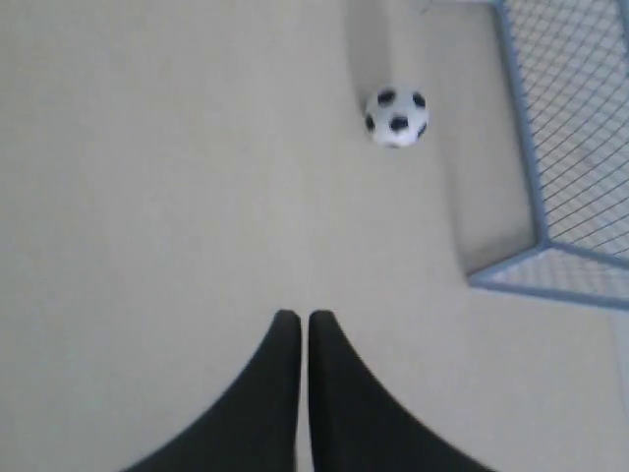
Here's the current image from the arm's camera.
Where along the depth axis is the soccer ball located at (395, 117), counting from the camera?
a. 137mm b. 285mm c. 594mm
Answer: b
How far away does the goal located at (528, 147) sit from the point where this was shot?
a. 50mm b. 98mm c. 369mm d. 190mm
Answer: c
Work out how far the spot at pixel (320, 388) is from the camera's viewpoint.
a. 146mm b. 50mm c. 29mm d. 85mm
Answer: d
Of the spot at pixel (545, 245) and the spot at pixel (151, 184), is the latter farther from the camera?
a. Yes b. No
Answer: b
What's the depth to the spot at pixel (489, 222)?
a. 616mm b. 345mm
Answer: b
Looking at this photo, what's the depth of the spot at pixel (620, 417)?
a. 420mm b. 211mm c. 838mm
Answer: a
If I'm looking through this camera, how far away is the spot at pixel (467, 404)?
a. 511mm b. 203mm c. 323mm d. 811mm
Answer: c
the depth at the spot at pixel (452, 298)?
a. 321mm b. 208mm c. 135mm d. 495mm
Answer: a
